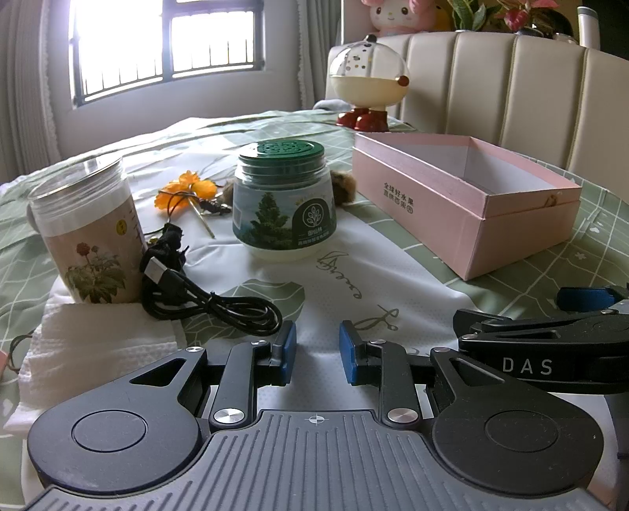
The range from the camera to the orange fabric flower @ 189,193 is 30.1cm.
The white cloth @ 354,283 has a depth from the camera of 19.9cm.
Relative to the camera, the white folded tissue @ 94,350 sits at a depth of 13.6cm.
